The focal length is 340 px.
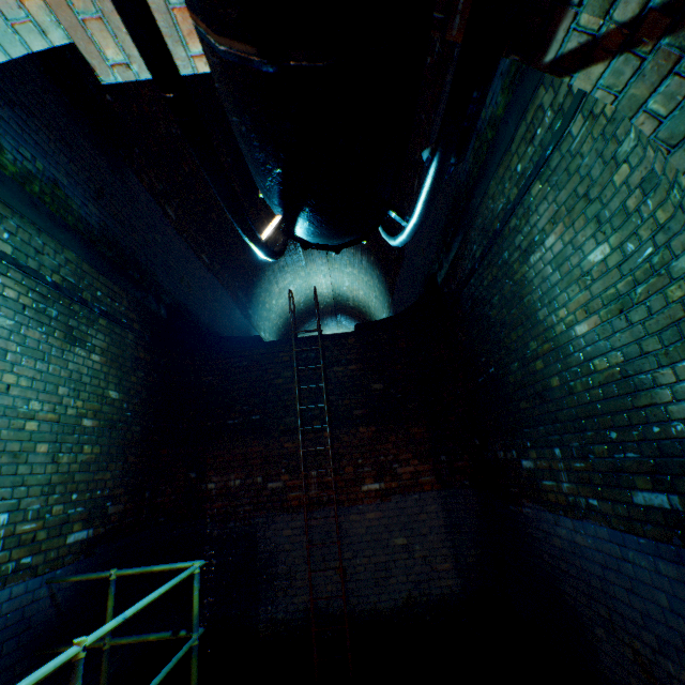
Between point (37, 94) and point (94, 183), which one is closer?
point (37, 94)

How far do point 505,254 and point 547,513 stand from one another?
2489 mm

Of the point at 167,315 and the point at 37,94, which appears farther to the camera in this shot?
the point at 167,315

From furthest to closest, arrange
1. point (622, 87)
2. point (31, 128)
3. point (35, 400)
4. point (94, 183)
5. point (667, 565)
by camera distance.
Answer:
point (94, 183) > point (31, 128) > point (35, 400) > point (667, 565) > point (622, 87)

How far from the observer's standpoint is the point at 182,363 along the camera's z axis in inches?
223

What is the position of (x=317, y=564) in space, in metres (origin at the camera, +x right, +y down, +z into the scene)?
(-0.36, 3.14, 4.85)

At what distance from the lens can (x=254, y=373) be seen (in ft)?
18.9

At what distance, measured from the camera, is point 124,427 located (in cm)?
434

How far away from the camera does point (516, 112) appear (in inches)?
114

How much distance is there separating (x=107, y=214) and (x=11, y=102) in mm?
1383

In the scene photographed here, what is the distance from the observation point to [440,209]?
17.0 ft

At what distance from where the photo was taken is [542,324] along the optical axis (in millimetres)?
2924

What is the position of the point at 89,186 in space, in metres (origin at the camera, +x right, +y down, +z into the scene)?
(-3.12, -1.92, 4.22)

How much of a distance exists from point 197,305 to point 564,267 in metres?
6.47

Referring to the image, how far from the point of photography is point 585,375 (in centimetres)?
246

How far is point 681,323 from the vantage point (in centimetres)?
171

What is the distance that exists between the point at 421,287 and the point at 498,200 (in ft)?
11.6

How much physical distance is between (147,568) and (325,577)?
2639 mm

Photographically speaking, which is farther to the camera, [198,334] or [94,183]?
[198,334]

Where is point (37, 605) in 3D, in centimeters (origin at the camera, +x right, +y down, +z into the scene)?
(-262, 226, 295)

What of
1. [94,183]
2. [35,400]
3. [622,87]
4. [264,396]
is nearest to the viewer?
[622,87]

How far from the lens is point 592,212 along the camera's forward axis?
7.30ft

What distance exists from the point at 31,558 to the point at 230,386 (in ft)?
10.1
